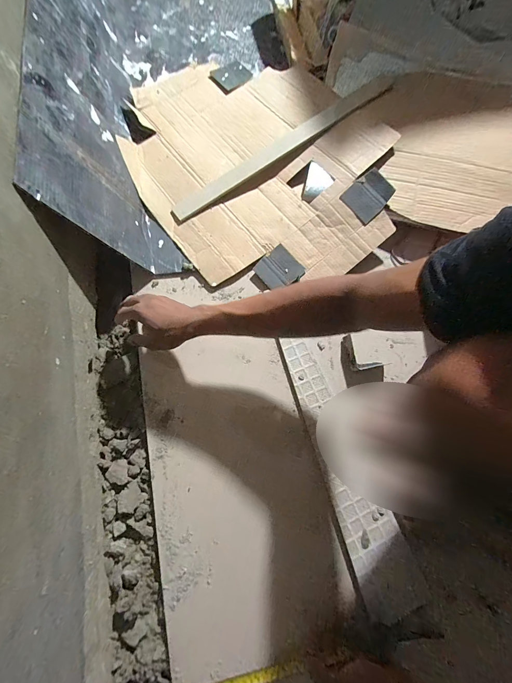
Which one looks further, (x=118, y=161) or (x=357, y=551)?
(x=118, y=161)

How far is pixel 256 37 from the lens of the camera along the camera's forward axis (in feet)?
2.604

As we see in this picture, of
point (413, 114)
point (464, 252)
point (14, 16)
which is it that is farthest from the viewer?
point (413, 114)

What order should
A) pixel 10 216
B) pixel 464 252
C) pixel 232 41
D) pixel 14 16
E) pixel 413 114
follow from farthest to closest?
pixel 232 41 > pixel 413 114 > pixel 14 16 > pixel 10 216 > pixel 464 252

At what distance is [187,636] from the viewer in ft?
1.419

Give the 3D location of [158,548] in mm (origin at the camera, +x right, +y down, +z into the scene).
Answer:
(-159, 335, 468)

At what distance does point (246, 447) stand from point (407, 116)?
2.815ft

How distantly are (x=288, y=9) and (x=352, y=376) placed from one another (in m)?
1.080

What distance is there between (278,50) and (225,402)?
917mm

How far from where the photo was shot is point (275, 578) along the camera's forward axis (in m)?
0.464

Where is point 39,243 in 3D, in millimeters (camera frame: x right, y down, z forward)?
(-299, -136, 400)

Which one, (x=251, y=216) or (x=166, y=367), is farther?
(x=251, y=216)

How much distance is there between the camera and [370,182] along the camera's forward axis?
2.007 ft

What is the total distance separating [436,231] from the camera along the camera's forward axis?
2.018 ft

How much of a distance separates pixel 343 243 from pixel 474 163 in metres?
0.339

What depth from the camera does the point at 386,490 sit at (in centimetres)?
50.2

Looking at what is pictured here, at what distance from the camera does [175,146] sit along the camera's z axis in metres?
0.666

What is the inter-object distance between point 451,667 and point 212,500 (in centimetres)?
42.5

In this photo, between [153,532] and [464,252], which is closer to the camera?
[464,252]

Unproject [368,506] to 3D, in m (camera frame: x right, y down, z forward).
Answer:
(0.193, 0.282, 0.495)

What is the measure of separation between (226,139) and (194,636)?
95.0 cm

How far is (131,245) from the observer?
1.806 ft

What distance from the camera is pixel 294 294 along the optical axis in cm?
40.2
